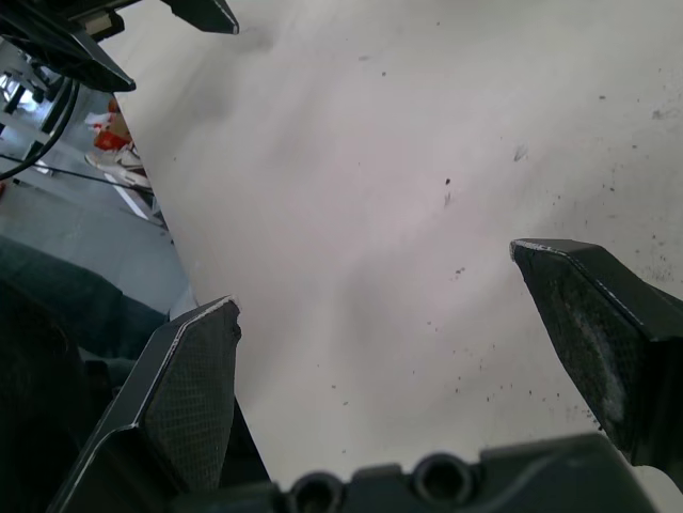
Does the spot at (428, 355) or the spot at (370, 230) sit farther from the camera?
spot at (370, 230)
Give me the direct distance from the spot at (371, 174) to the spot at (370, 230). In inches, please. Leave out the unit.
1.1
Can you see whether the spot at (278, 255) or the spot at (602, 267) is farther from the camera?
spot at (278, 255)
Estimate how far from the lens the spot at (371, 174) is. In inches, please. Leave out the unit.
7.1
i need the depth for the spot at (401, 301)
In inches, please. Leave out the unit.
6.0
